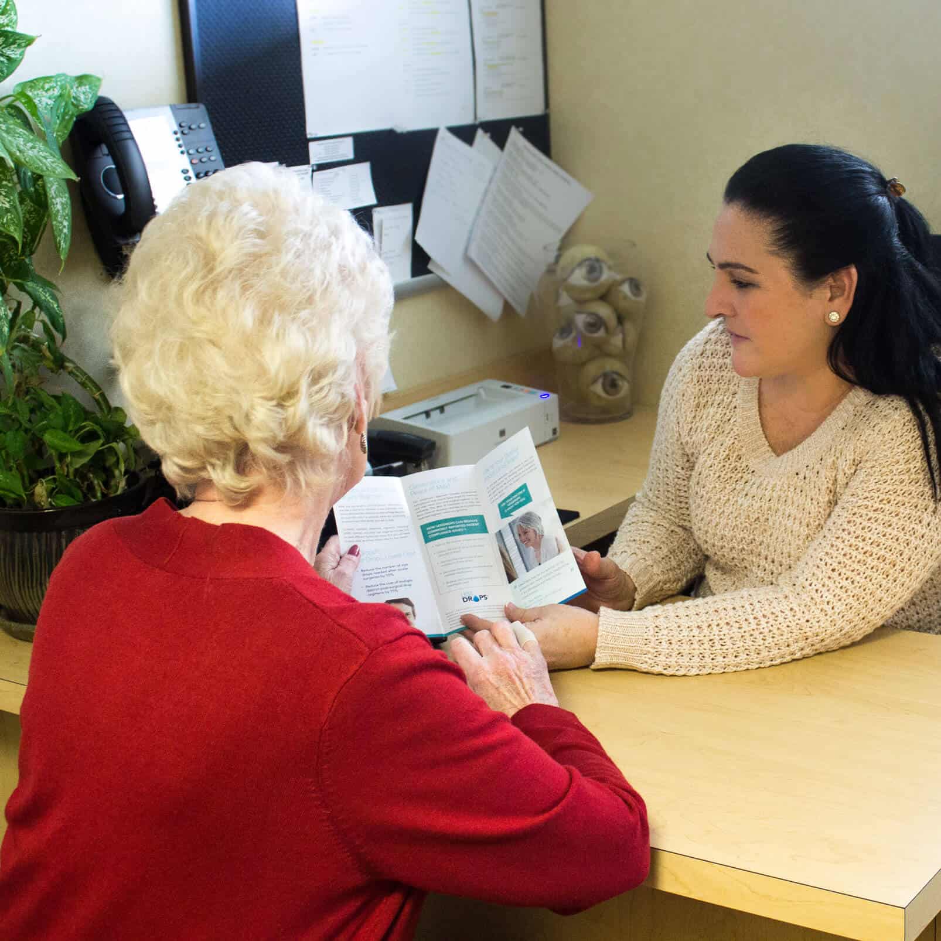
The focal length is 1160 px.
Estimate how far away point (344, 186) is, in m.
2.162
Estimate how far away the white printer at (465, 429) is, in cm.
220.1
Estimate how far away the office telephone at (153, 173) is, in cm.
166.1
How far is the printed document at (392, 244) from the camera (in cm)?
228.1
